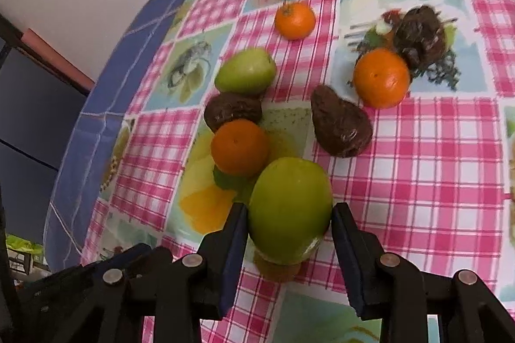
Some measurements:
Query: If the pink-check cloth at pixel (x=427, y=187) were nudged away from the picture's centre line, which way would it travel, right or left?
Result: right
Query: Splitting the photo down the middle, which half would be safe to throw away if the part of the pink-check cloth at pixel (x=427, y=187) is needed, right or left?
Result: left
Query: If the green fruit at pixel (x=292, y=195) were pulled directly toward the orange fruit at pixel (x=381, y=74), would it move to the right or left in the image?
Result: right
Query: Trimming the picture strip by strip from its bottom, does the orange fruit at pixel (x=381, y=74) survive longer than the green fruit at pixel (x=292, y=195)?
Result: yes
